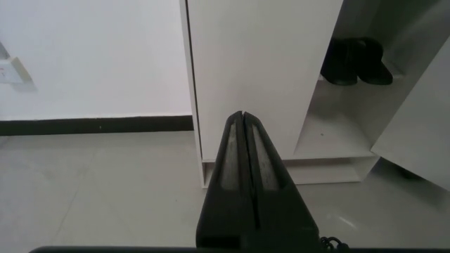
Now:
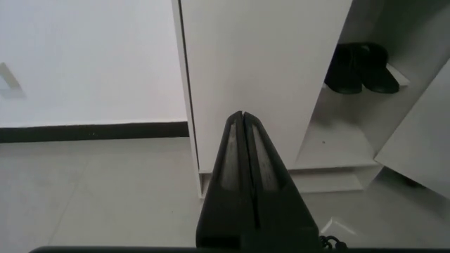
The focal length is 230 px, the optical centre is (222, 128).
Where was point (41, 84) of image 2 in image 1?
[51, 78]
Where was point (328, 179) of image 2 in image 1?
[327, 170]
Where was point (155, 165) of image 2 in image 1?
[160, 157]
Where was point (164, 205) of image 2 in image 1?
[168, 194]
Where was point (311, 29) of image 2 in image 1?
[307, 22]
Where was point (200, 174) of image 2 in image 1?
[203, 163]
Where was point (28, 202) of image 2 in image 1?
[39, 190]
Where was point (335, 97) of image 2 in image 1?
[332, 89]
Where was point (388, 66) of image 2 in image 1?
[383, 59]
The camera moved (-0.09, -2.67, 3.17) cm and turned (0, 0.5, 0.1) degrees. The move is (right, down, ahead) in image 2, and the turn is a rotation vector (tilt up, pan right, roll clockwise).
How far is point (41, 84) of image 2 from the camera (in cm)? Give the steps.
Match in image 1: (51, 78)
Lens distortion: small
Corrected for the turn = (51, 78) rotated by (0, -0.5, -0.1) degrees = (48, 78)
Shift in x = 48 - 41 = 7 px, too small to triangulate
Estimated depth: about 77.9 cm
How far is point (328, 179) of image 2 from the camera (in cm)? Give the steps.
Match in image 1: (327, 170)
Lens distortion: small
Corrected for the turn = (327, 170) rotated by (0, -0.5, -0.1) degrees = (325, 170)
Shift in y = 170 - 179 = -9 px, too small to triangulate
Estimated depth: about 80.5 cm
